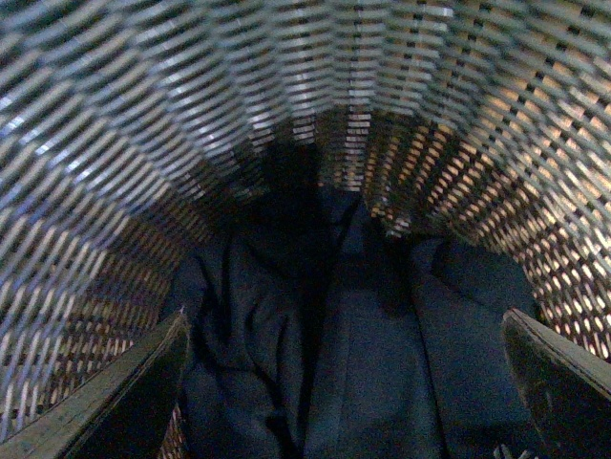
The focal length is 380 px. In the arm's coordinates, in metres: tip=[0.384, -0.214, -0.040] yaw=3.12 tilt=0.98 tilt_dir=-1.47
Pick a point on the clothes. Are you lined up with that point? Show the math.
Clothes: pixel (381, 383)
Spot straight below the gripper: (361, 378)
Offset right in the picture ≈ 0.013 m
Offset up in the picture ≈ -0.004 m
Picture right, in the arm's axes = (cos(yaw), sin(yaw)) = (cos(3.12), sin(3.12)) = (-1.000, 0.022)
Picture up, in the arm's axes = (-sin(yaw), cos(yaw)) = (-0.022, -1.000)
Move = offset right × picture right + offset up × picture up = 0.013 × (-1.000, 0.022) + (-0.004) × (-0.022, -1.000) = (-0.013, 0.004) m
Target = tip + move = (0.384, -0.214) + (-0.013, 0.004) = (0.371, -0.210) m
Length of the move = √((-0.013)² + 0.004²) = 0.014 m
Lined up (within 0.02 m)? 0.014 < 0.02, so yes
